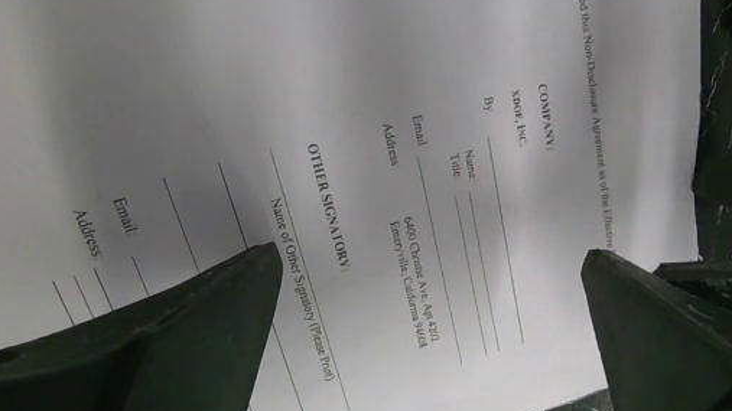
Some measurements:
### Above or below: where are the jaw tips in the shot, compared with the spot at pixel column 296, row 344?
Above

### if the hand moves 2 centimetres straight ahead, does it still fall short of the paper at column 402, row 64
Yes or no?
Yes

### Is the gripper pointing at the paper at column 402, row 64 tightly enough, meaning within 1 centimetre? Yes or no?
No

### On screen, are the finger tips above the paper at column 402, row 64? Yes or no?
No

